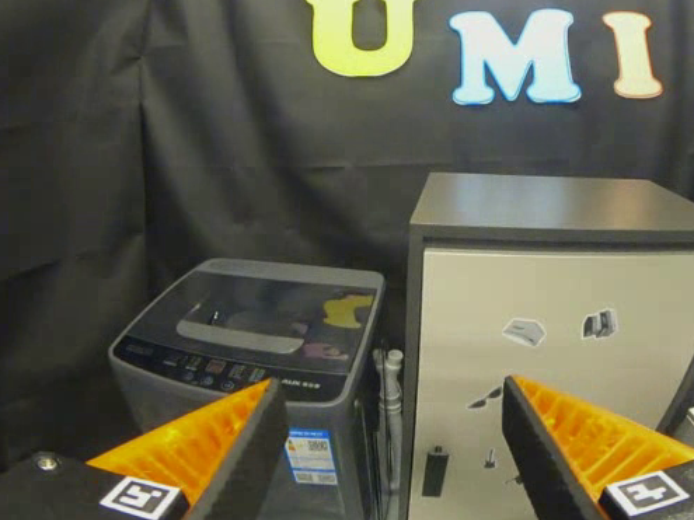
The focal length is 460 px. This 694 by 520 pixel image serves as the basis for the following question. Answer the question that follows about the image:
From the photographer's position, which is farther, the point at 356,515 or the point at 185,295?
the point at 185,295

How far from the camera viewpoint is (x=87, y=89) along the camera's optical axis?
0.89 m

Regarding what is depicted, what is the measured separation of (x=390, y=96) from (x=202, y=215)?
2.075 ft

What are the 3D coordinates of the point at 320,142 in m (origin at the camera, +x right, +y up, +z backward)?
(-0.076, 0.359, -1.193)

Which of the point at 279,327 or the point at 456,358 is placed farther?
the point at 279,327

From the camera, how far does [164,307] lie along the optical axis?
74.7 centimetres

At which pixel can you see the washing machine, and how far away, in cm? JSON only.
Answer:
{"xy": [264, 323], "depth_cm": 71.2}

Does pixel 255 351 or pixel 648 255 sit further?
pixel 255 351

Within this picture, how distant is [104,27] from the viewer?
2.864 feet

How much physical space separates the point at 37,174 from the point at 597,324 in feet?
3.45

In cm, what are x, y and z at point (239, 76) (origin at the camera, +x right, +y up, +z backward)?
(-30.8, 56.0, -113.4)

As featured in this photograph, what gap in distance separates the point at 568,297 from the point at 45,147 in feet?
3.35

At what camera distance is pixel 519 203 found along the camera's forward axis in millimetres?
522

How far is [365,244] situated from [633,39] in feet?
3.44

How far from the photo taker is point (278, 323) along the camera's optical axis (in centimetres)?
71.5

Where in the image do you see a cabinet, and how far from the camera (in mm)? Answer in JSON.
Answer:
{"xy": [558, 346], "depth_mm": 480}

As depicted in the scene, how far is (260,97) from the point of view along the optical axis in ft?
3.80

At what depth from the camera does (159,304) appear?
75.1 cm

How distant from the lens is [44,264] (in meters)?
0.87
